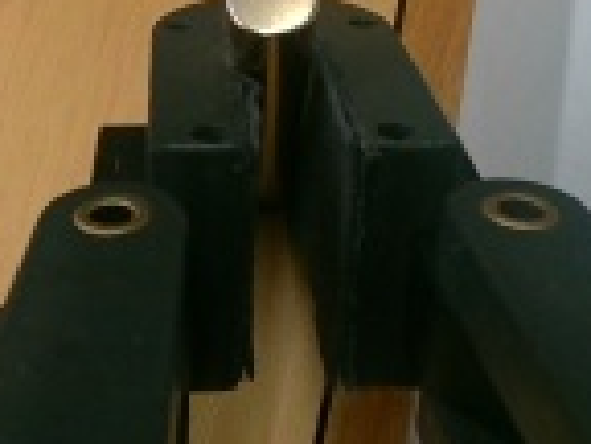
The estimated depth of the metal pin at (x=272, y=43) from the camera is 9.2 centimetres.
The estimated depth of the spot at (x=494, y=310) from the camera is 6.9 centimetres.
The estimated depth of the spot at (x=527, y=392) from the camera is 6.5 centimetres.
